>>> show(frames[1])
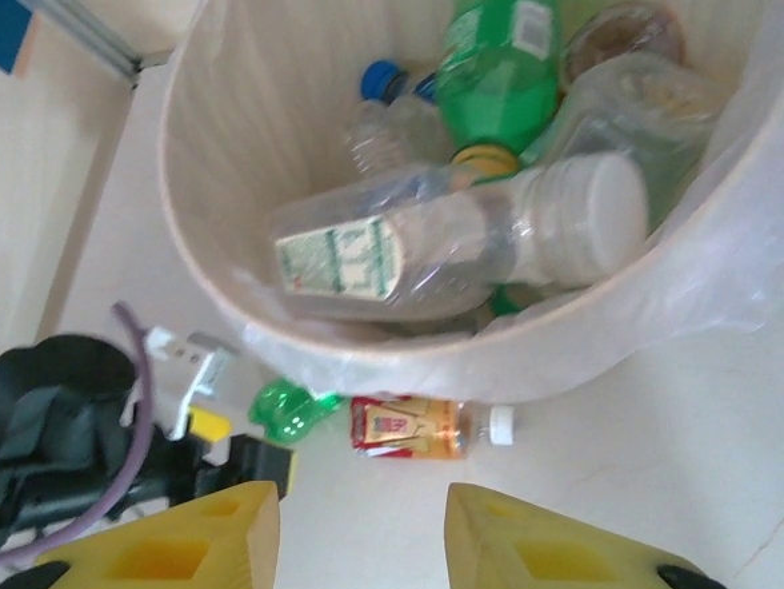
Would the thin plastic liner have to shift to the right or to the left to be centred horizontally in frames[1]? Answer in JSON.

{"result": "right"}

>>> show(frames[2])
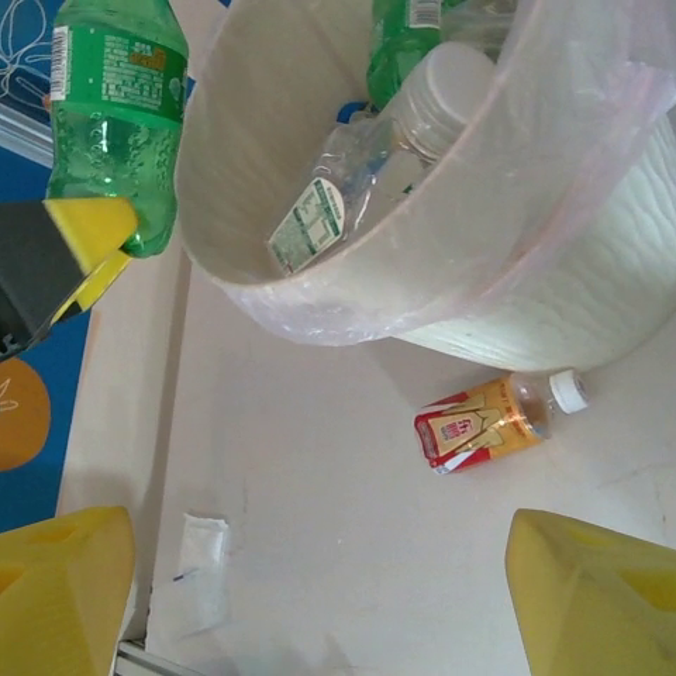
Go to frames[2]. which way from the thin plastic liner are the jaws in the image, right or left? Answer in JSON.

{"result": "left"}

